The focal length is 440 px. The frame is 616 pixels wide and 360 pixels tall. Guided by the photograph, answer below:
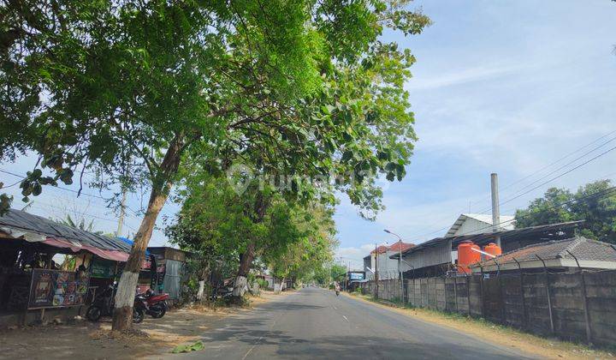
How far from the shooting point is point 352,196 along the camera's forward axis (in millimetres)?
11742

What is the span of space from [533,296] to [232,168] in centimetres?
1255

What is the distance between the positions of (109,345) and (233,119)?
253 inches

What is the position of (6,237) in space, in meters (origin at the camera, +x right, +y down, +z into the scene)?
(-7.47, 1.41, 10.77)

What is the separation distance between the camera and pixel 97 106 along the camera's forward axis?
5918mm

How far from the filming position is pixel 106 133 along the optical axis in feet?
22.9

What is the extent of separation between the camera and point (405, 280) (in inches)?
1590

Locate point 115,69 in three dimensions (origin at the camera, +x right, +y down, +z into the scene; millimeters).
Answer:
(-2554, -1467, 5762)

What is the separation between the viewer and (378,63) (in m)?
10.7

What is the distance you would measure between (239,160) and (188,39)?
25.0 ft

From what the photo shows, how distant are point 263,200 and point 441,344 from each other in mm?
14936

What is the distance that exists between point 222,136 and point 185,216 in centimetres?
1815

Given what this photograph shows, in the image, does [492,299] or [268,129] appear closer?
[268,129]

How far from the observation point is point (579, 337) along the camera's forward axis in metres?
13.8

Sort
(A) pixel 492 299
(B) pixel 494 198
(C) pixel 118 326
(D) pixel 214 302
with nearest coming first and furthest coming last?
(C) pixel 118 326 < (A) pixel 492 299 < (D) pixel 214 302 < (B) pixel 494 198

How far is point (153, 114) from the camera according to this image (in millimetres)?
6449

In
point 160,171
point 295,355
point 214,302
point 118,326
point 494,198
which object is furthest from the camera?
point 494,198

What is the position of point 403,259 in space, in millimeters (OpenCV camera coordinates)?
(11810, 9797, 53875)

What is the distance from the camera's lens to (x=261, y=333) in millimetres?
13656

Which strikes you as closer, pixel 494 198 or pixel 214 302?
pixel 214 302

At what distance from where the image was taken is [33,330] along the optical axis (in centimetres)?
1166

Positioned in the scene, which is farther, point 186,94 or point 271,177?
point 271,177

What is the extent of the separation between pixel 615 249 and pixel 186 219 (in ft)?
70.3
